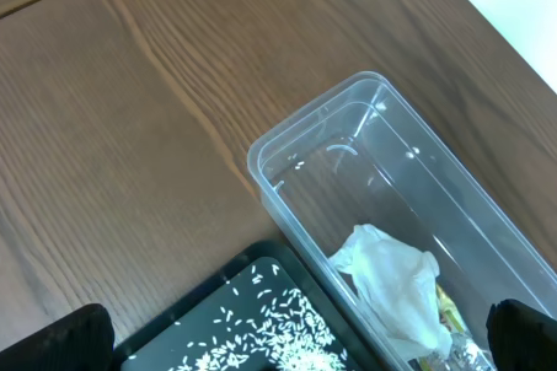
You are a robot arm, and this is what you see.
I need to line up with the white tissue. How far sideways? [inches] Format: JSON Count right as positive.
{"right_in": 3.3}
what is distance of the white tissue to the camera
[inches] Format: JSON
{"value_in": 14.1}
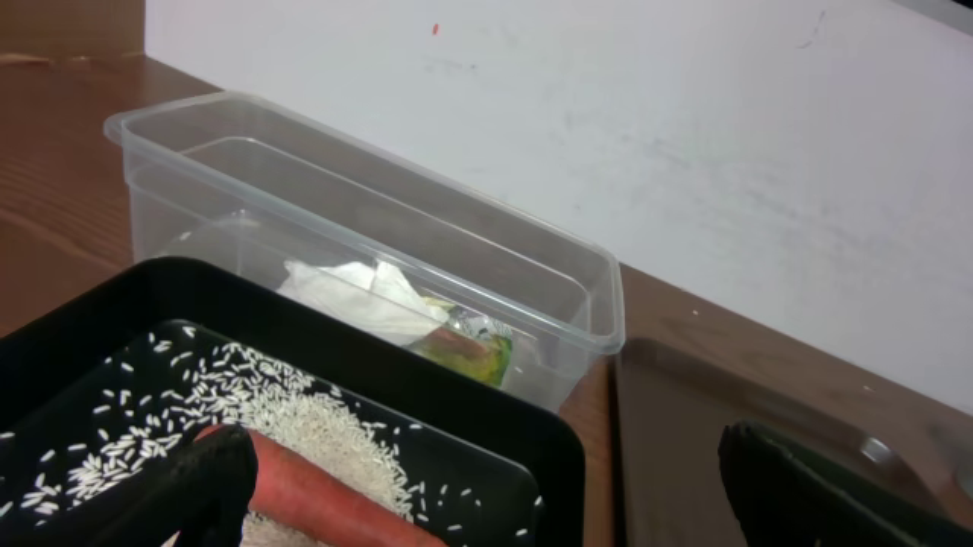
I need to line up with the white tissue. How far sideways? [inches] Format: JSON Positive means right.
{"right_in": -3.0}
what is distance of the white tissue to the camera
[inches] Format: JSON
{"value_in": 12.0}
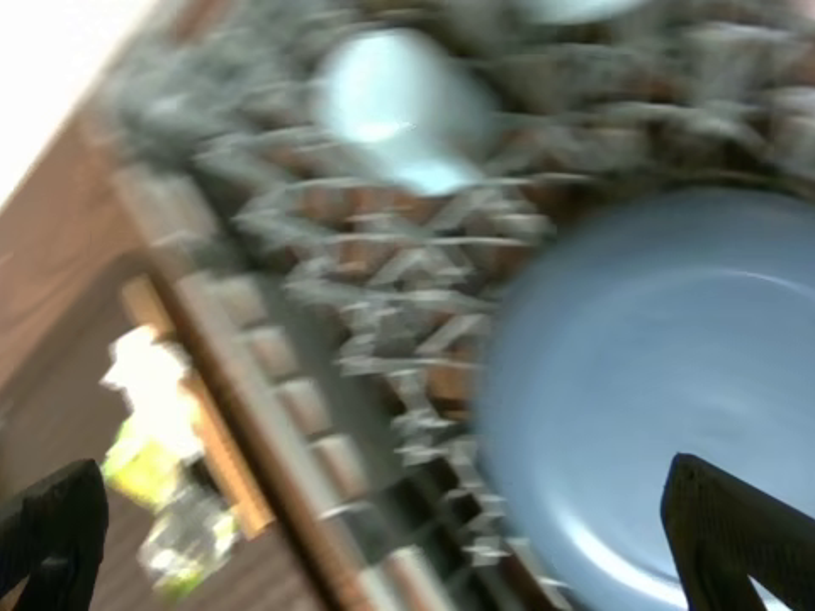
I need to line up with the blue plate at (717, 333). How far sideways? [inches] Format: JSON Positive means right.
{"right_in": 4.6}
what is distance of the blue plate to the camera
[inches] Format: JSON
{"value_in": 7.8}
